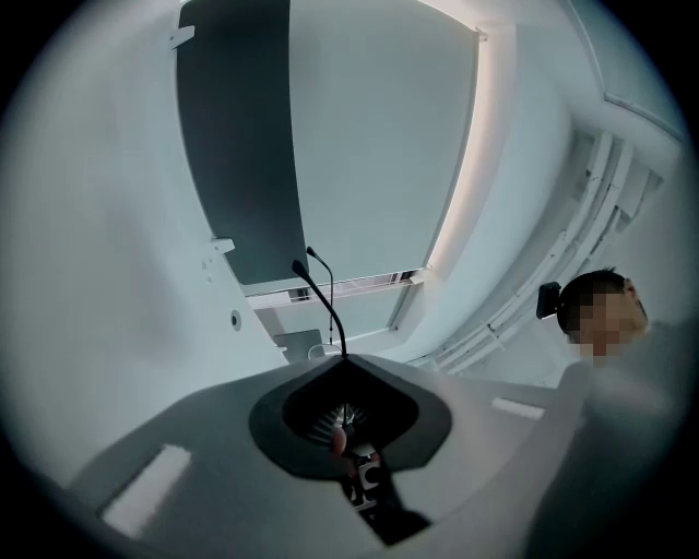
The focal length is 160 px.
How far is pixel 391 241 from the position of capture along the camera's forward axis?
79.3 cm

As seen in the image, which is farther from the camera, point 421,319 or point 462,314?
point 462,314

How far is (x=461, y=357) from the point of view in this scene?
1.906 metres

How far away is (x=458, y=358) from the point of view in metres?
1.957

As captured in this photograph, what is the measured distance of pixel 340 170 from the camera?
19.95 inches

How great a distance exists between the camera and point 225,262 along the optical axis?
444 mm

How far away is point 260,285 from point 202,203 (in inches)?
21.38

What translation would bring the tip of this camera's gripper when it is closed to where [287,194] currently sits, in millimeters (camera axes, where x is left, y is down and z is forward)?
(153, -259, 258)

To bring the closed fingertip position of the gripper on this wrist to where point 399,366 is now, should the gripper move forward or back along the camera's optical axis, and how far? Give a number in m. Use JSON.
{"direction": "back", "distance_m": 0.024}

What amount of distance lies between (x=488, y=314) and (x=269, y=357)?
6.962ft

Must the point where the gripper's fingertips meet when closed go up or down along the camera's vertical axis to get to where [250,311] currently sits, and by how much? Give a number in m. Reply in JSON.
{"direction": "down", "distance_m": 0.083}

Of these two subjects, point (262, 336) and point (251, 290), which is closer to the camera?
point (262, 336)

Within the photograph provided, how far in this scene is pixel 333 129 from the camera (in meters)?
0.406

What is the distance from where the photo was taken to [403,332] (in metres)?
1.525

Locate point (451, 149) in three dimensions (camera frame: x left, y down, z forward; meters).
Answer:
(-0.433, -0.537, 0.511)

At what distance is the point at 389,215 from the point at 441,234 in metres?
0.407

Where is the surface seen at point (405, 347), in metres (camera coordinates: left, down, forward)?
(-0.633, 0.752, 1.647)

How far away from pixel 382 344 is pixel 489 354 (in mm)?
1610

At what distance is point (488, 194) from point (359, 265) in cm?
70.6

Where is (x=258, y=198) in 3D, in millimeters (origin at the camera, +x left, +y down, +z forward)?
(217, -196, 352)

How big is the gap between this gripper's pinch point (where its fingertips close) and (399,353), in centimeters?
189.9

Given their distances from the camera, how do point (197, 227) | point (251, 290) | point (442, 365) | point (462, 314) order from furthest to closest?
point (442, 365), point (462, 314), point (251, 290), point (197, 227)

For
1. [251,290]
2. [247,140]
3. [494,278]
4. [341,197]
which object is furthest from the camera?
[494,278]

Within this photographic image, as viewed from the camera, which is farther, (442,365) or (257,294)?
(442,365)

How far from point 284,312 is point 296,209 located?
820mm

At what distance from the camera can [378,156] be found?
496mm

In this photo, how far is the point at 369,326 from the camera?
1509 millimetres
